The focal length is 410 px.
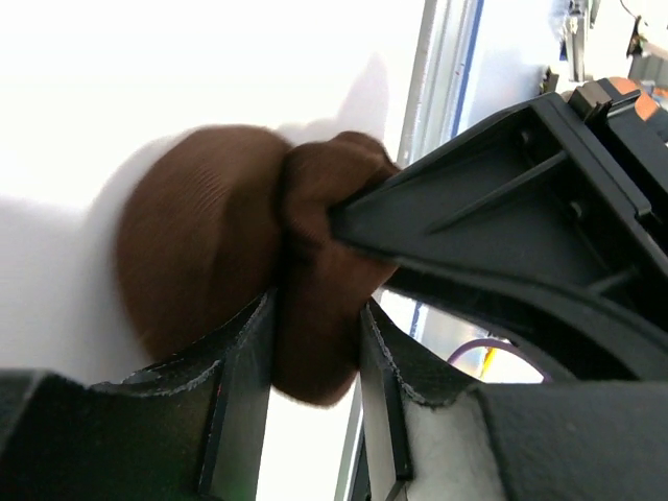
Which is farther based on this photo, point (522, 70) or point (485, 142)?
point (522, 70)

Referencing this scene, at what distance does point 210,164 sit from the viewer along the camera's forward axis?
10.6 centimetres

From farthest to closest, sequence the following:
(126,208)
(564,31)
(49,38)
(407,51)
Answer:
(564,31), (407,51), (126,208), (49,38)

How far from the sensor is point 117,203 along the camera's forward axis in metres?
0.097

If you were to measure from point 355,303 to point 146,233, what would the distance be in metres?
0.066

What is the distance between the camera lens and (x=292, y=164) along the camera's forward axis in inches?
5.06

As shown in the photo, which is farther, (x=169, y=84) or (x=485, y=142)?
(x=485, y=142)

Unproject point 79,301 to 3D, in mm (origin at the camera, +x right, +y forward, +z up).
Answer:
(-59, 95, -11)

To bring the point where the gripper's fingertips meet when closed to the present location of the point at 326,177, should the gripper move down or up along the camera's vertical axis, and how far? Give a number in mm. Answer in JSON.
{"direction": "up", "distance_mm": 41}

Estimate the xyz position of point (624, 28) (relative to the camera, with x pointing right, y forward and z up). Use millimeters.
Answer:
(577, 799, 443)

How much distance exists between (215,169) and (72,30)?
1.59 inches

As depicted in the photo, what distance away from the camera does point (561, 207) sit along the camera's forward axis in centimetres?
12.8

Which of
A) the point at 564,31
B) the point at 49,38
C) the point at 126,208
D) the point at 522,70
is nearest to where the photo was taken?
the point at 49,38

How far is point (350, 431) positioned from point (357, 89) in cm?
21.2

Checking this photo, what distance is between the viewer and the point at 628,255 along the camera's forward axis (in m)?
0.111

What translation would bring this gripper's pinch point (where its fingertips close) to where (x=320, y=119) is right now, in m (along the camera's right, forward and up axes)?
(0.001, 0.009, 0.069)

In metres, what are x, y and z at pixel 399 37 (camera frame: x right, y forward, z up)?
(0.032, 0.194, 0.103)

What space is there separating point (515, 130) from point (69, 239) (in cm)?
13.6

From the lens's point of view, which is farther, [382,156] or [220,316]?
[382,156]

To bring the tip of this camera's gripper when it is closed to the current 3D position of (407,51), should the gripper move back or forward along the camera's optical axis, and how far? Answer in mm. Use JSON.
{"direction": "forward", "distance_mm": 56}

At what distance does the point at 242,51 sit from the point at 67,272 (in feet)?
0.249

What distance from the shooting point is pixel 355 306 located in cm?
13.3

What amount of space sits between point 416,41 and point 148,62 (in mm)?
159

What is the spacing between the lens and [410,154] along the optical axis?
237mm

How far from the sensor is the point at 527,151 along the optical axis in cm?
13.8

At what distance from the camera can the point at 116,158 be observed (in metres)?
0.094

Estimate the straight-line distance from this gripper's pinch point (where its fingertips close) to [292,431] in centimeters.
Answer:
9.1
